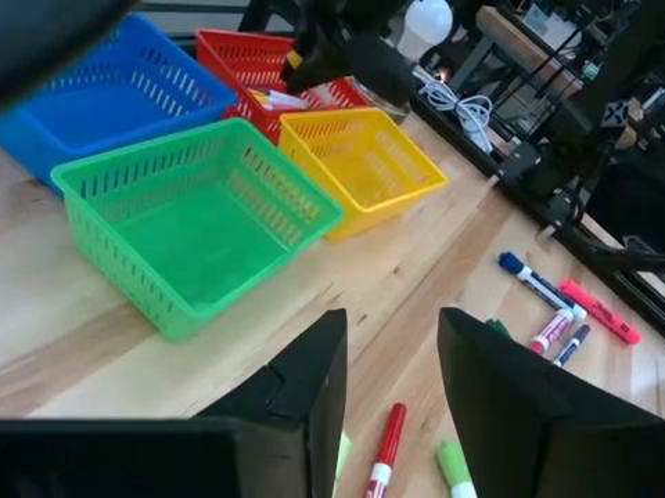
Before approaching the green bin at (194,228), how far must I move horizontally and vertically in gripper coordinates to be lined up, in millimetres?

left 128 millimetres, down 39 millimetres

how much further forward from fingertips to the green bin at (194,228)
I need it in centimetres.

approximately 21.5 centimetres

